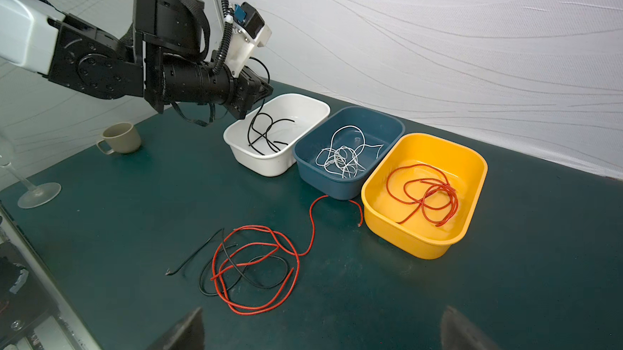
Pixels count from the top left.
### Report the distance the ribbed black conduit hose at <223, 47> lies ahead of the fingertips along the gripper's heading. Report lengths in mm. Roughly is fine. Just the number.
338

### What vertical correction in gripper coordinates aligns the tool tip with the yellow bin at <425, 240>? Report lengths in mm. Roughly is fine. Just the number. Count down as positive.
+125

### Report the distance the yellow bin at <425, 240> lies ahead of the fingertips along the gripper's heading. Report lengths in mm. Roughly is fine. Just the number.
201

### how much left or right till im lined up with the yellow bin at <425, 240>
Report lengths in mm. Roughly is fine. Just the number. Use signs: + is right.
+146

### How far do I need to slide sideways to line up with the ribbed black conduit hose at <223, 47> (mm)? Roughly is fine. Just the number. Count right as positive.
-140

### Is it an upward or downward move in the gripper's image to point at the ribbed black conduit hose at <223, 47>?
up

